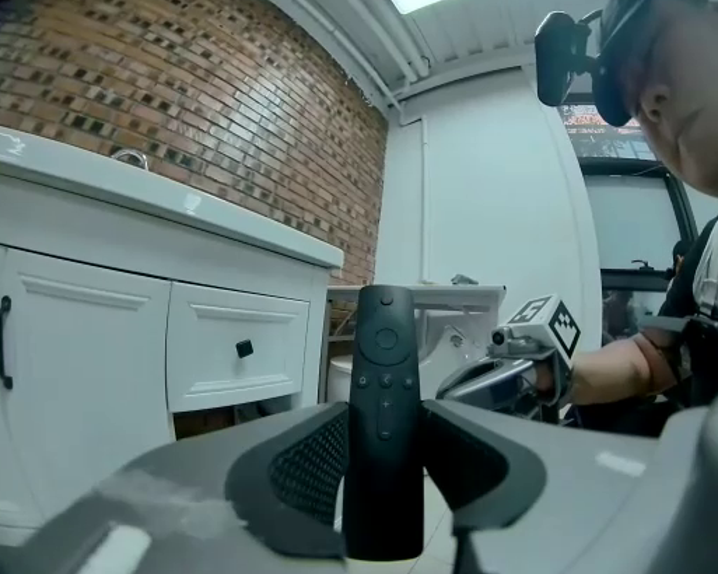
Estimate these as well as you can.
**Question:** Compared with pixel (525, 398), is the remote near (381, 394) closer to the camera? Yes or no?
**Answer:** Yes

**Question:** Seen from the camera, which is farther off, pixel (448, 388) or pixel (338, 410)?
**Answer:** Pixel (448, 388)

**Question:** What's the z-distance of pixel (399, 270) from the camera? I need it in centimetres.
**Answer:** About 139.3 centimetres

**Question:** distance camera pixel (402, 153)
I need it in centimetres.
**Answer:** About 153.4 centimetres

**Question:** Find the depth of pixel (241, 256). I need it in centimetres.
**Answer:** About 38.0 centimetres

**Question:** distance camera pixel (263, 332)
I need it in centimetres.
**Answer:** About 41.5 centimetres

